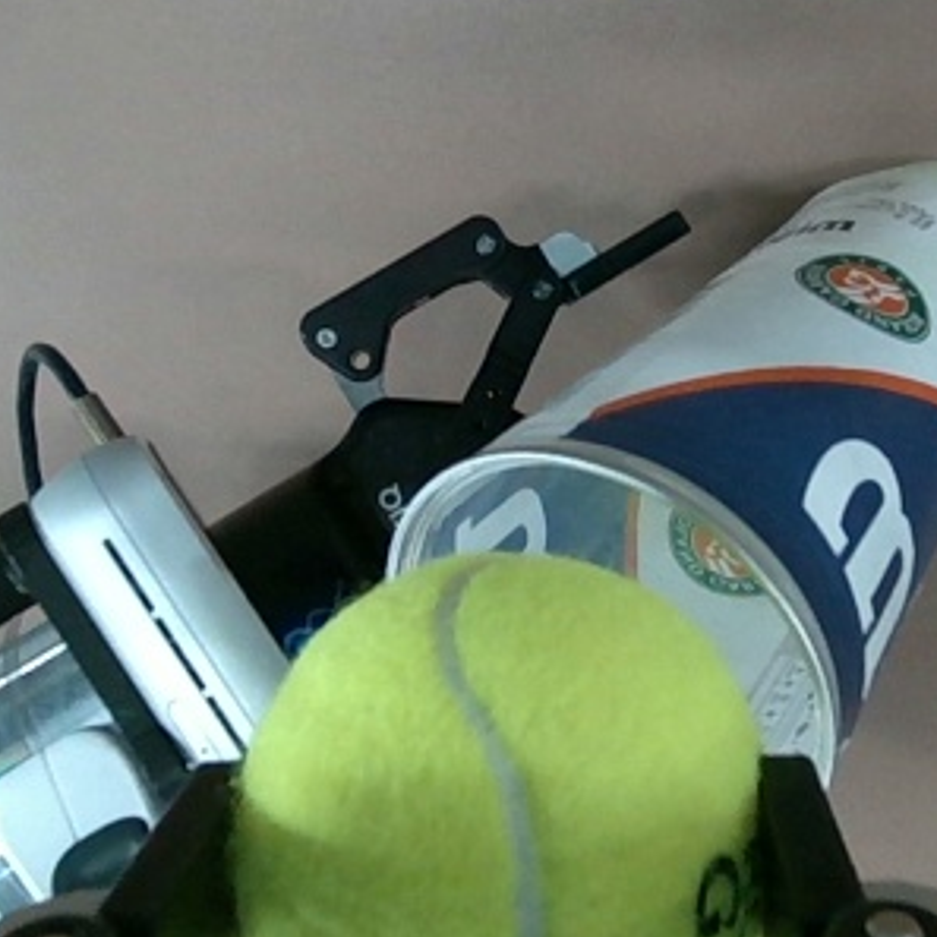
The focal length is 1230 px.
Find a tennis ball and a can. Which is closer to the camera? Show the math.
Tennis ball: at (496, 891), depth ~ 12.2 cm
Can: at (771, 459), depth ~ 19.1 cm
Depths: 12.2 < 19.1
Closer: tennis ball
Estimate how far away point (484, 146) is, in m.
0.414
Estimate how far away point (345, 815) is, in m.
0.128
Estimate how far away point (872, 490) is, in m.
0.203
